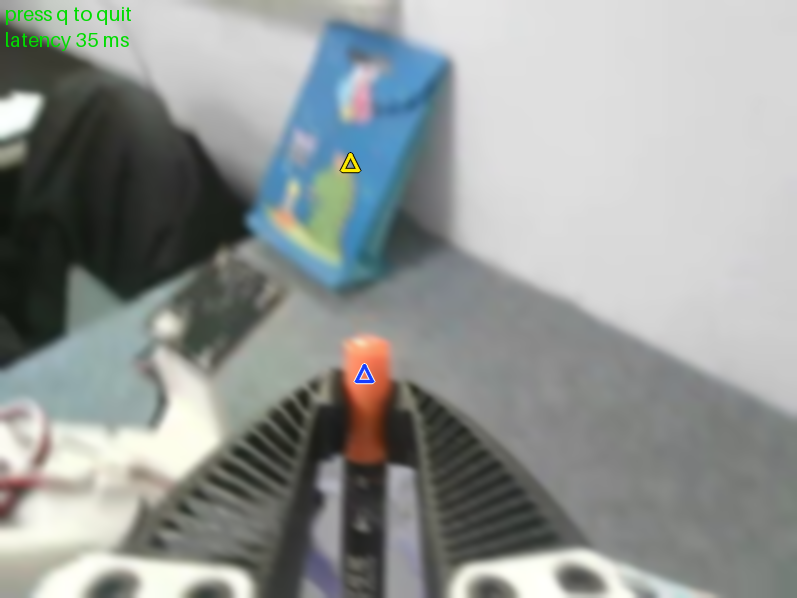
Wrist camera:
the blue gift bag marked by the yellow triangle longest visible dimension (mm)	280
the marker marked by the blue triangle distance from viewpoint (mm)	120
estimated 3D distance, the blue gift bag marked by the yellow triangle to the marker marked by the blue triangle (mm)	550
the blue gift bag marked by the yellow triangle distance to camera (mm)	639
